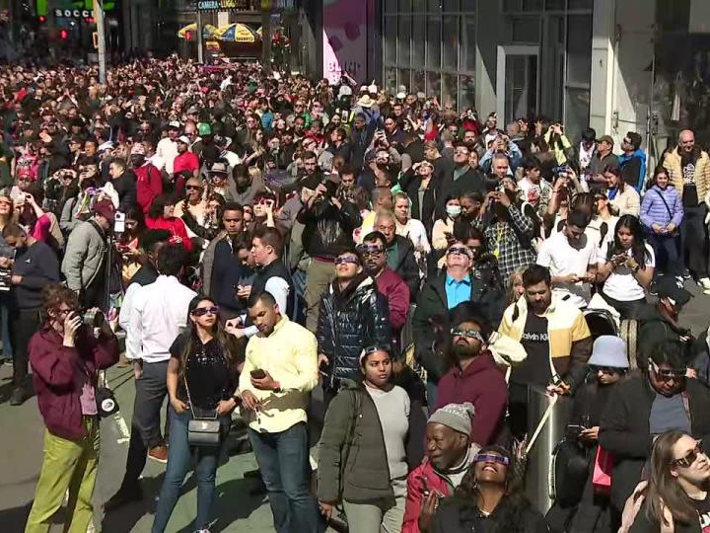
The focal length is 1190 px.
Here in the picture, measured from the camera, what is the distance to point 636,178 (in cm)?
1476

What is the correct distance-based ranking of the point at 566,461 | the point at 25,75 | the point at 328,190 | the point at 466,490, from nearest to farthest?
the point at 466,490 < the point at 566,461 < the point at 328,190 < the point at 25,75

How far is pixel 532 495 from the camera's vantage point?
705 cm

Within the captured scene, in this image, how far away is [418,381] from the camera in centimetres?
734

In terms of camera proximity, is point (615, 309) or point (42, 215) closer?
point (615, 309)

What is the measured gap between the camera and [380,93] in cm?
2967

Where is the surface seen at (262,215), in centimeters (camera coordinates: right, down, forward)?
(-89, -49, 1158)

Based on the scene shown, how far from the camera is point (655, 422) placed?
5.89 meters

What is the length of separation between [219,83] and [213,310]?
3172 cm

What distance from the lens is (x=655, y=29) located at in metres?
18.4

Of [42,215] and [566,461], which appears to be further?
[42,215]

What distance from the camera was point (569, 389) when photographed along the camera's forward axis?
691 centimetres

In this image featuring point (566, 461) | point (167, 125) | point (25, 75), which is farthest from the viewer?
point (25, 75)

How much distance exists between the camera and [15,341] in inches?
432

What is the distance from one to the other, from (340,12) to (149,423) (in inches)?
1425

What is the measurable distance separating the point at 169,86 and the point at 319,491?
104ft

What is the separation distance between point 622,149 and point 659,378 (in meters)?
10.1

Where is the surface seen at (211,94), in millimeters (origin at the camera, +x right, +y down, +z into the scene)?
(-3578, -4293, 29862)

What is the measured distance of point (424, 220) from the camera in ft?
46.0

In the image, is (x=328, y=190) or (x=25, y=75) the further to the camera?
(x=25, y=75)

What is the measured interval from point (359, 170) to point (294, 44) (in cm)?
4102

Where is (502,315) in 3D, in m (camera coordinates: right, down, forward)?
(1.06, 0.35, 8.56)

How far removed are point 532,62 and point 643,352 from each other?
1919 centimetres
